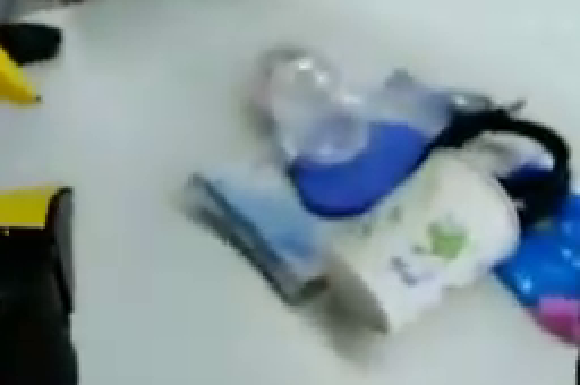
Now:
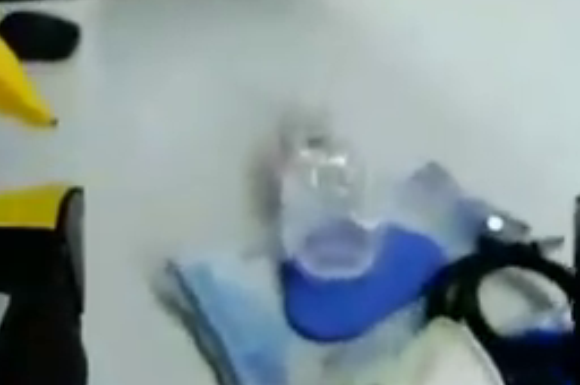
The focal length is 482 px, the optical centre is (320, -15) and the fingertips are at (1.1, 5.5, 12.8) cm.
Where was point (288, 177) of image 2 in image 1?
[276, 99]
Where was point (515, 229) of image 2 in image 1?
[480, 103]
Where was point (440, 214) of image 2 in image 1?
[414, 106]
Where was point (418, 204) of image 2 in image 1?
[394, 103]
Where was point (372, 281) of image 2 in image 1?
[370, 161]
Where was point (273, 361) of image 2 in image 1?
[303, 239]
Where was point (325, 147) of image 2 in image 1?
[302, 56]
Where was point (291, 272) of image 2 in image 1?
[297, 171]
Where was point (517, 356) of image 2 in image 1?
[512, 188]
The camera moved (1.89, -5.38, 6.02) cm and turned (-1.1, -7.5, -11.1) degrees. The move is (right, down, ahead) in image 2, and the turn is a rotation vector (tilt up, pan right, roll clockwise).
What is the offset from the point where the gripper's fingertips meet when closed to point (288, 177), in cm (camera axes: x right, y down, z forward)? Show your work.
Same point in image 1: (276, 99)
Lens distortion: too large to triangulate
Depth by eye: about 28.2 cm
Right of the camera: about -2.0 cm
Down from the camera: about 12.0 cm
From the fingertips = (right, down, depth) - fingertips = (-2.0, 12.0, 28.2) - (1.1, 5.5, 12.8) = (-3.1, 6.5, 15.4) cm
Between the fingers? no
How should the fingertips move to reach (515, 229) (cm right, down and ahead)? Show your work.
Same point in image 1: (480, 103)
Lens distortion: too large to triangulate
Depth by eye: about 27.7 cm
Right of the camera: about 13.2 cm
Down from the camera: about 16.6 cm
From the fingertips = (right, down, depth) - fingertips = (13.2, 16.6, 27.7) - (1.1, 5.5, 12.8) = (12.1, 11.1, 14.9) cm
Between the fingers? no
